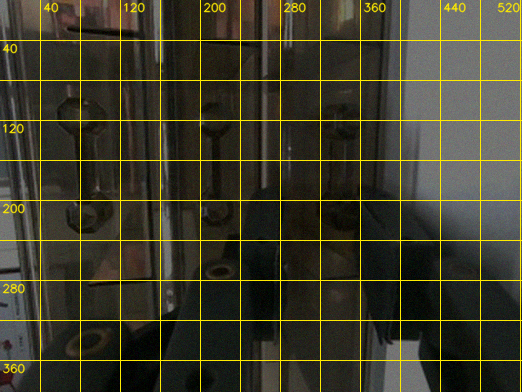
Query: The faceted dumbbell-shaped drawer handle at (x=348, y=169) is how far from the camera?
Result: roughly 94 mm
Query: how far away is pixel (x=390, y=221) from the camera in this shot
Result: roughly 78 mm
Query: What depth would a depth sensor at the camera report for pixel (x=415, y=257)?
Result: roughly 69 mm
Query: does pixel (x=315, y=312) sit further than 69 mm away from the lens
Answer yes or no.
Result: yes
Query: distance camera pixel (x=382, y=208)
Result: roughly 84 mm
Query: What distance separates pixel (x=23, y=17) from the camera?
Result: roughly 80 mm
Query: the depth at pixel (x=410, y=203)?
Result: roughly 86 mm
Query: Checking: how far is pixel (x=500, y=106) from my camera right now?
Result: roughly 71 mm
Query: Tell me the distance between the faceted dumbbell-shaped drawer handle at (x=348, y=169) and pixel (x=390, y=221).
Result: roughly 22 mm
